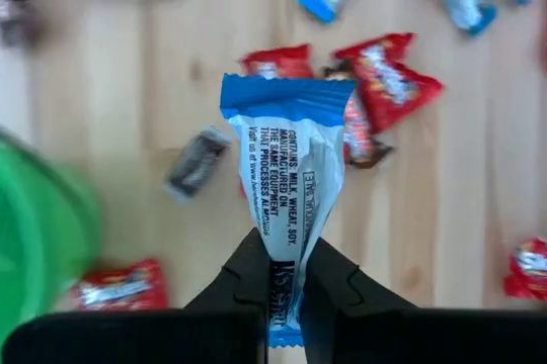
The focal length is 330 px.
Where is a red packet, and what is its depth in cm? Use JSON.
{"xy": [539, 279], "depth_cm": 27.2}
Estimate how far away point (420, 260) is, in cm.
29.4
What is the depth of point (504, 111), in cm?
28.9
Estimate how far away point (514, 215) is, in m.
0.294
